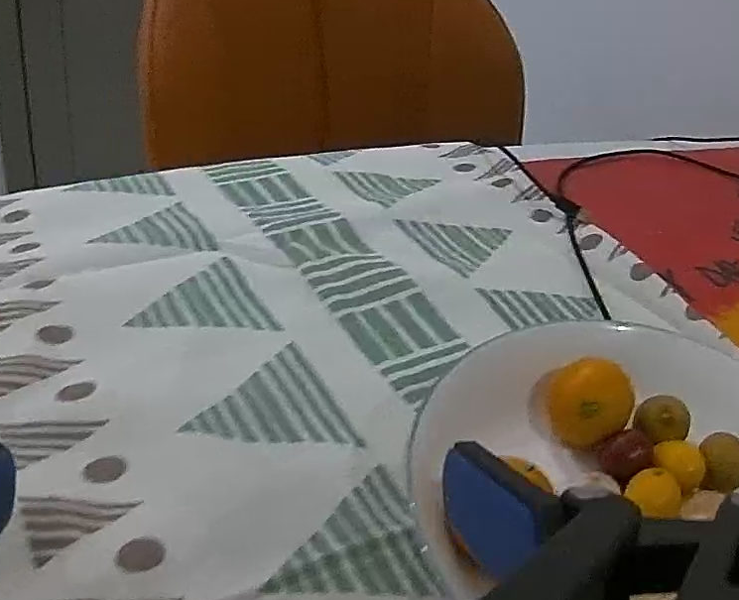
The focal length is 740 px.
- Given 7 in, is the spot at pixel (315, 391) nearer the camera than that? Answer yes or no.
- no
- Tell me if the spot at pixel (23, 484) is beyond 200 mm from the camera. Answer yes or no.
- yes
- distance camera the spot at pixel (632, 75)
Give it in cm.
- 106.0 cm
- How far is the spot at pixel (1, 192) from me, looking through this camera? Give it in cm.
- 156.8 cm
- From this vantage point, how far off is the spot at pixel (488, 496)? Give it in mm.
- 126 mm
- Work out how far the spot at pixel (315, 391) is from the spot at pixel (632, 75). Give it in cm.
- 93.1 cm
